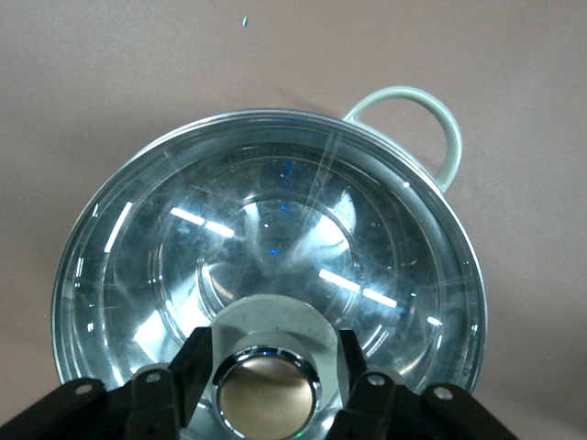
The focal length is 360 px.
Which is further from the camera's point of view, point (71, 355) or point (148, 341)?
point (148, 341)

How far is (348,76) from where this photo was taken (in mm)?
304

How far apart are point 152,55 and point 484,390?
1.469 ft

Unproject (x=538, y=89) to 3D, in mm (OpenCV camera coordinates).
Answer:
(212, -118, 308)

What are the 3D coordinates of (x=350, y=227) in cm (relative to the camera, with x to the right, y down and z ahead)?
(4.7, 0.3, 30.5)

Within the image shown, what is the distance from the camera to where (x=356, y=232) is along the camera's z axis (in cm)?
30.3

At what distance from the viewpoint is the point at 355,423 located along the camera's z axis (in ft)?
0.28

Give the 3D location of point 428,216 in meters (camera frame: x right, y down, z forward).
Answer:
(0.072, -0.004, 0.194)

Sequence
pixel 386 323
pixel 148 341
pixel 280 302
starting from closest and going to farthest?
1. pixel 280 302
2. pixel 148 341
3. pixel 386 323

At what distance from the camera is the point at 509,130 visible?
314 mm

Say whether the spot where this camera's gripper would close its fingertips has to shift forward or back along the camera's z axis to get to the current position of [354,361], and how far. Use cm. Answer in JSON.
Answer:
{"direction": "back", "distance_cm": 3.5}

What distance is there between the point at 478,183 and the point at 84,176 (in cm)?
35.5

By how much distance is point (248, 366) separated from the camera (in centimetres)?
14.5

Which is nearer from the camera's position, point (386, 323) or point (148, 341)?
point (148, 341)

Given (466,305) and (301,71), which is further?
(301,71)

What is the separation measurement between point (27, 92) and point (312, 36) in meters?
0.25

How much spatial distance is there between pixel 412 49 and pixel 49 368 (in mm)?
453

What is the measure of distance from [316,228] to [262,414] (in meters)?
0.18

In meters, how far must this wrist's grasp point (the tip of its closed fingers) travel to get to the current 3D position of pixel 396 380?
0.06

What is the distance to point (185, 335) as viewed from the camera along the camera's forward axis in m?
0.26

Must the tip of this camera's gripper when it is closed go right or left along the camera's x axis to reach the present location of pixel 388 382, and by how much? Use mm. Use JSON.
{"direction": "right", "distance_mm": 40}

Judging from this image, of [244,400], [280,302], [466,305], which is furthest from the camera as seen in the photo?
[466,305]

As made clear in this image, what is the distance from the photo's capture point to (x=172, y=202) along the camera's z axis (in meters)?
0.24

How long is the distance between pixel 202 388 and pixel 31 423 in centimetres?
6.4

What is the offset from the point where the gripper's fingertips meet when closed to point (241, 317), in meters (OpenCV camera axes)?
(-0.015, -0.018, 0.003)

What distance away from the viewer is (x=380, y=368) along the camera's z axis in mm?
123

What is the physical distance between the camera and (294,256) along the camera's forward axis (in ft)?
1.04
